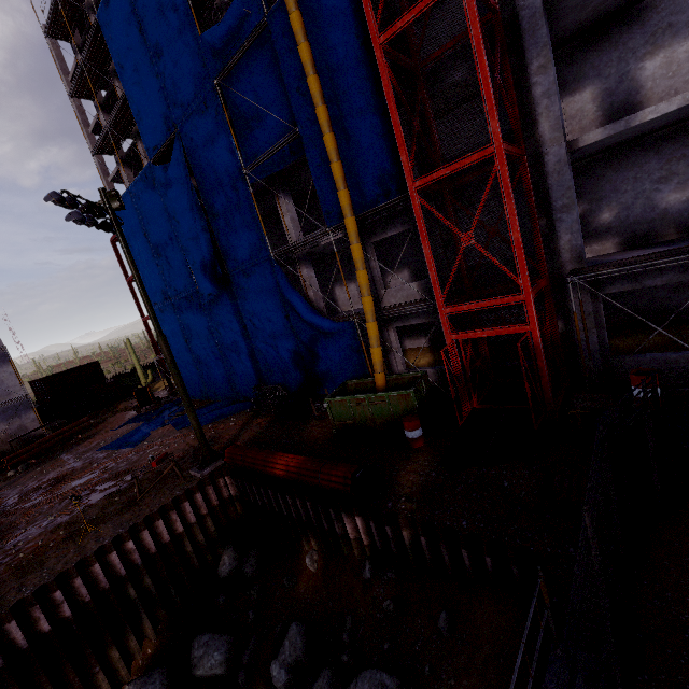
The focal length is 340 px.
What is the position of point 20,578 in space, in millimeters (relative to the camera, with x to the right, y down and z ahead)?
(-9890, 7158, 10531)

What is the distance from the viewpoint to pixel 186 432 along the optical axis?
20.2m

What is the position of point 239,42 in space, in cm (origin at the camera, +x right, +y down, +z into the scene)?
(-430, -1237, 1411)

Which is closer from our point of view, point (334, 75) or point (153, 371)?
point (334, 75)

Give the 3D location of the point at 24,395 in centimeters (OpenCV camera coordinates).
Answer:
(-2422, 387, 2605)

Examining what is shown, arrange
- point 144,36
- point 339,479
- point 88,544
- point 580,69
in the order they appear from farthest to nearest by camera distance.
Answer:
point 144,36 > point 580,69 > point 88,544 > point 339,479

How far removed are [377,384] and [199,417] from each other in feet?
44.6

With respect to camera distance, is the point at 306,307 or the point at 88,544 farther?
the point at 306,307

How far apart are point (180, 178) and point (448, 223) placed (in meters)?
16.3

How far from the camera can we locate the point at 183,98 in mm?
17312

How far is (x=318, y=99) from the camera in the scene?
12234 millimetres

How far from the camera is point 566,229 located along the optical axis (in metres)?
10.9

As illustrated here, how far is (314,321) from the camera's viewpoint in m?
15.9

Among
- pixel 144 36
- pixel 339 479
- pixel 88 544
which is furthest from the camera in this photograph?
pixel 144 36

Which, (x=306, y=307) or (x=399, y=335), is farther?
(x=399, y=335)

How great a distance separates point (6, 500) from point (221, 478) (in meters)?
13.7

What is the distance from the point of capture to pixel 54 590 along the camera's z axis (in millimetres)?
9984

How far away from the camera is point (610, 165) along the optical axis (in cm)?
1283

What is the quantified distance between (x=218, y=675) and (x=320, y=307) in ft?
49.2

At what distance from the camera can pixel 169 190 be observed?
20250 mm

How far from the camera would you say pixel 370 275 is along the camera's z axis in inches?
628

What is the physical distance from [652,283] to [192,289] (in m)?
23.1

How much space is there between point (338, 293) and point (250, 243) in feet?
23.2
